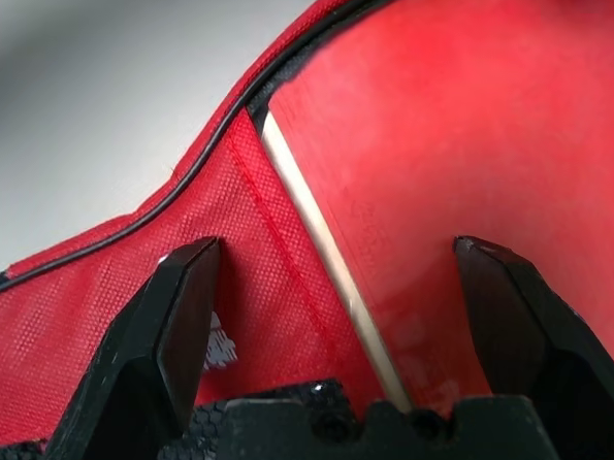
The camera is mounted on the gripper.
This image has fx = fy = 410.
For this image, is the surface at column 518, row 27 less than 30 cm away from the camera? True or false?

True

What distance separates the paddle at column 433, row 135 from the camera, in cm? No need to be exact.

13 cm

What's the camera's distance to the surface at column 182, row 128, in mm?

135 mm

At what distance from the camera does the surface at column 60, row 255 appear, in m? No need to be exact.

0.14 m

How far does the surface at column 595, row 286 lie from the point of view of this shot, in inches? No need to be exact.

5 in

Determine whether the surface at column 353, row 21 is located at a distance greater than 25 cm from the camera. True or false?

False

